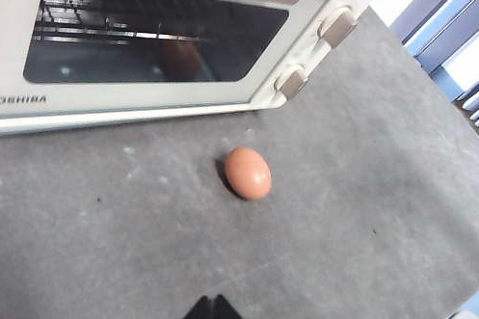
[INFO] the egg width (real): 5 centimeters
[INFO] estimated depth of the egg: 45 centimeters
